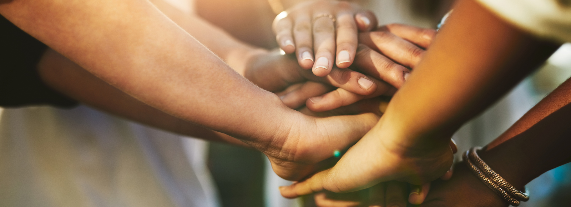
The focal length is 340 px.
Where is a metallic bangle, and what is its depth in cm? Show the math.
Position in the image: (498, 177)
Opposite edges: (470, 153), (526, 201)
Span in the image = √((526 − 470)² + (201 − 153)²) = 74 px
True span ≈ 6.8 cm
Distance from the camera = focal length × true span / span in the image = 340 × 6.8 / 74 = 31.2 cm
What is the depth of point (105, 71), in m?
0.254
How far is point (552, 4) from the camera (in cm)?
18.2
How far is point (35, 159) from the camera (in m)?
0.393
